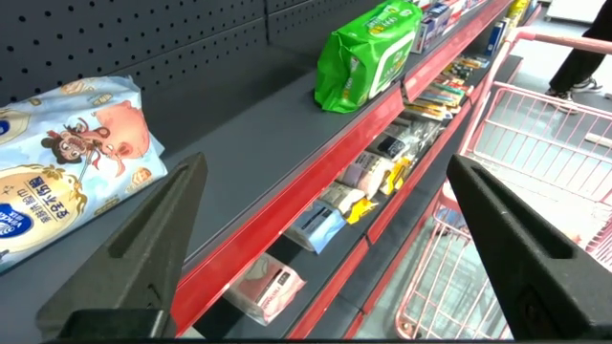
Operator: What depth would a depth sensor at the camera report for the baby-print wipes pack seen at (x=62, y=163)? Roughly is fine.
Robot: ~27 cm.
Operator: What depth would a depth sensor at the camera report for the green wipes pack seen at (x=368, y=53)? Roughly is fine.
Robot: ~40 cm.
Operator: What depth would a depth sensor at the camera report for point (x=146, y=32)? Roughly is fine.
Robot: ~48 cm.
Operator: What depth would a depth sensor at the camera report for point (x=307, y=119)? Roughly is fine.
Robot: ~44 cm.
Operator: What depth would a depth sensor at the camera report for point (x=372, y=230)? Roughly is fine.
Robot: ~85 cm.
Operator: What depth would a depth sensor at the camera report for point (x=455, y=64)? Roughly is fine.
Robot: ~150 cm.
